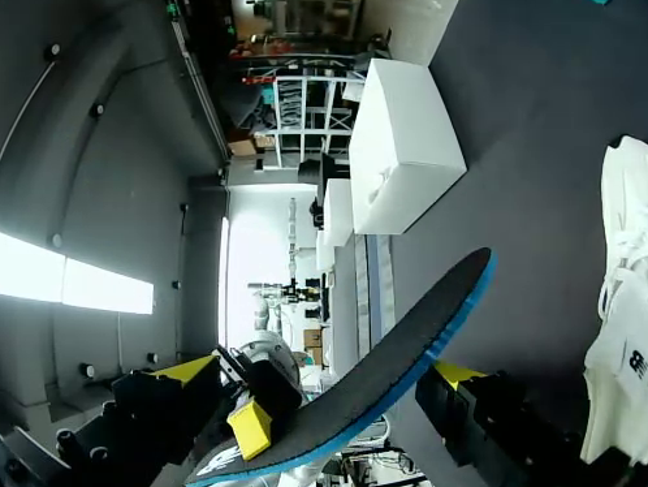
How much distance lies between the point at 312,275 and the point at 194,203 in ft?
8.933

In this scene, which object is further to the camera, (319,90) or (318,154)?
(318,154)

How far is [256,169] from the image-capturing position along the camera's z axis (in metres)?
5.081

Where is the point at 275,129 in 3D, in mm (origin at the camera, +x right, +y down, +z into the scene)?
(-724, -1724, 3825)

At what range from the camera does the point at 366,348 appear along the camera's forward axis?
1205 millimetres

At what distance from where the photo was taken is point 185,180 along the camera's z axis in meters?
4.754

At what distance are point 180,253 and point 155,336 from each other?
1.663 metres

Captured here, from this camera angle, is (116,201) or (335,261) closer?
(335,261)

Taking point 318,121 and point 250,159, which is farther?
point 250,159

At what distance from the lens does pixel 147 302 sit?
2051 millimetres

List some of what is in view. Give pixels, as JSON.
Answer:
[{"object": "insole", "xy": [385, 363]}, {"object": "shoe", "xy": [633, 319]}]

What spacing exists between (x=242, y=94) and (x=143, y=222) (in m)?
2.282

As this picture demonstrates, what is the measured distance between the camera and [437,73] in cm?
48.8

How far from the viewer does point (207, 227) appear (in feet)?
15.688

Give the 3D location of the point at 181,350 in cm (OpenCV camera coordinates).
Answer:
(-258.0, 190.5, 417.4)

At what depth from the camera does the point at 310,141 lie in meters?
4.663

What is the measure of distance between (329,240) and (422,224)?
1132mm

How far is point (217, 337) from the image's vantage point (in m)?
4.288
